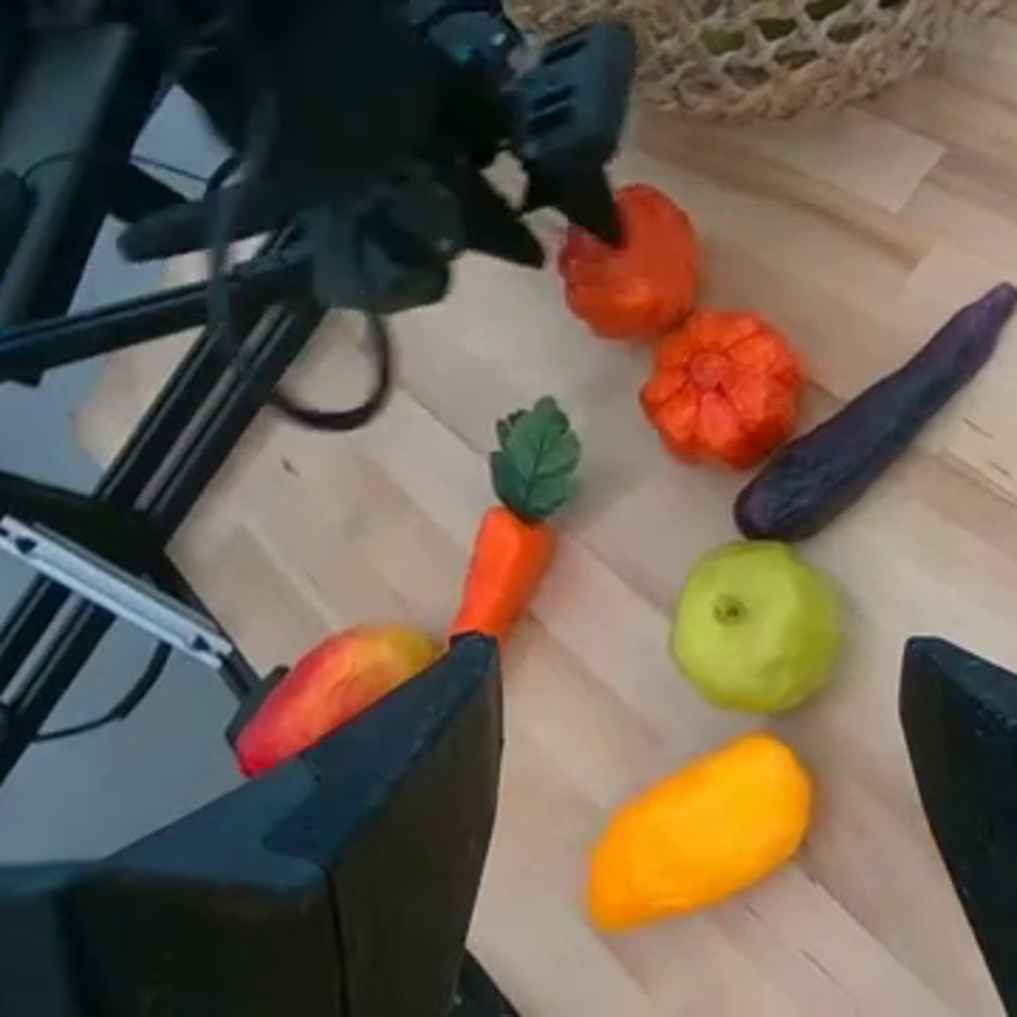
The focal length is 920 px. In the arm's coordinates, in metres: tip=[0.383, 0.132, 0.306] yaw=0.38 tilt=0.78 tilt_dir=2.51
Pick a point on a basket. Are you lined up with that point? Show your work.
Basket: pixel (744, 57)
Where the gripper would land if it went straight down: (1014, 747)
Offset right in the image ≈ -0.067 m
Offset up in the image ≈ 0.288 m
Image right, in the arm's axes = (cos(yaw), sin(yaw)) = (cos(0.38), sin(0.38)) = (0.929, 0.371)
Image up, in the arm's axes = (-sin(yaw), cos(yaw)) = (-0.371, 0.929)
Move = offset right × image right + offset up × image up = -0.067 × (0.929, 0.371) + 0.288 × (-0.371, 0.929) = (-0.169, 0.243) m
Target = tip + move = (0.383, 0.132) + (-0.169, 0.243) = (0.214, 0.375) m
Length of the move = √((-0.169)² + 0.243²) = 0.296 m
Lined up (within 0.02 m)? 0.296 ≥ 0.02, so no
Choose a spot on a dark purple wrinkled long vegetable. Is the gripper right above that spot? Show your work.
Dark purple wrinkled long vegetable: pixel (834, 461)
Where the gripper would land if it went straight down: (1014, 747)
Offset right in the image ≈ -0.060 m
Offset up in the image ≈ 0.126 m
Image right, in the arm's axes = (cos(yaw), sin(yaw)) = (cos(0.38), sin(0.38)) = (0.929, 0.371)
Image up, in the arm's axes = (-sin(yaw), cos(yaw)) = (-0.371, 0.929)
Move = offset right × image right + offset up × image up = -0.060 × (0.929, 0.371) + 0.126 × (-0.371, 0.929) = (-0.102, 0.095) m
Target = tip + move = (0.383, 0.132) + (-0.102, 0.095) = (0.281, 0.227) m
Length of the move = √((-0.102)² + 0.095²) = 0.139 m
Lined up (within 0.02 m)? 0.139 ≥ 0.02, so no
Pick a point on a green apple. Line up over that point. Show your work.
Green apple: pixel (758, 625)
Where the gripper would land if it went straight down: (1014, 747)
Offset right in the image ≈ -0.087 m
Offset up in the image ≈ 0.049 m
Image right, in the arm's axes = (cos(yaw), sin(yaw)) = (cos(0.38), sin(0.38)) = (0.929, 0.371)
Image up, in the arm's axes = (-sin(yaw), cos(yaw)) = (-0.371, 0.929)
Move = offset right × image right + offset up × image up = -0.087 × (0.929, 0.371) + 0.049 × (-0.371, 0.929) = (-0.099, 0.013) m
Target = tip + move = (0.383, 0.132) + (-0.099, 0.013) = (0.284, 0.145) m
Length of the move = √((-0.099)² + 0.013²) = 0.100 m
Lined up already (within 0.02 m)? 0.100 ≥ 0.02, so no
